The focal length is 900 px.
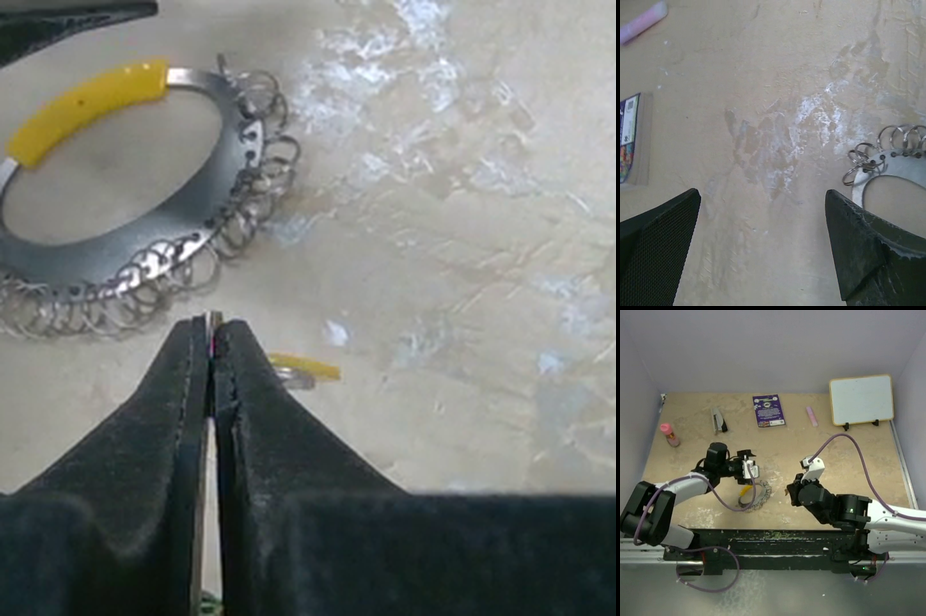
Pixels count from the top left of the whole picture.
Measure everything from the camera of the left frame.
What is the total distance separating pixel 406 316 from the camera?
0.340 m

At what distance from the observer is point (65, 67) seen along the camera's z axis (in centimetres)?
38.6

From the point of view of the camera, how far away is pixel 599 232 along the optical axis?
0.329 meters

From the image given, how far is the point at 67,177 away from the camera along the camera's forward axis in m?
0.378

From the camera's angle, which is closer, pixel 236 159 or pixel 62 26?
pixel 62 26

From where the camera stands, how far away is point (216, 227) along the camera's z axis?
0.360 m

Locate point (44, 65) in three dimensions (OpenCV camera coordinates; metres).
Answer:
(-0.118, -0.109, 0.389)

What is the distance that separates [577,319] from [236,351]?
0.739 ft

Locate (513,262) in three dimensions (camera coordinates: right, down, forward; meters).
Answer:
(0.074, -0.017, 0.334)

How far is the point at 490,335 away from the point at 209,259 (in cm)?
11.2

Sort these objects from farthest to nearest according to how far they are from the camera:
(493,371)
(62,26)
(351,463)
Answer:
(493,371), (62,26), (351,463)

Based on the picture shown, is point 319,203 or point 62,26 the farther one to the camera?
point 319,203

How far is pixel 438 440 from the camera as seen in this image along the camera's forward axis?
0.332 metres

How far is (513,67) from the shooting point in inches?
13.55

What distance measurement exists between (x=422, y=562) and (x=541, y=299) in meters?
0.307

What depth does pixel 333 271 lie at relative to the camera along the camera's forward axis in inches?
13.71

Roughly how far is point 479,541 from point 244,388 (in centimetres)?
7.8
